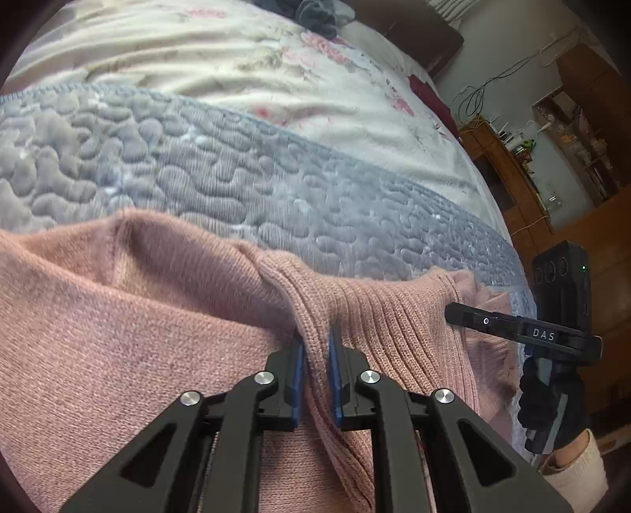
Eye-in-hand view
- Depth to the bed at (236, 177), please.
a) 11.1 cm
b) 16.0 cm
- b
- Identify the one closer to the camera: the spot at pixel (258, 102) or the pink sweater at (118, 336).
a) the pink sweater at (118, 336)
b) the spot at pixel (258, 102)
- a
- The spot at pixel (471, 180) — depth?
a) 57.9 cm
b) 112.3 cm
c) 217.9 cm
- a
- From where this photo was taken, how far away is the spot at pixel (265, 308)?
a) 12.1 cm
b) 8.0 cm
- a
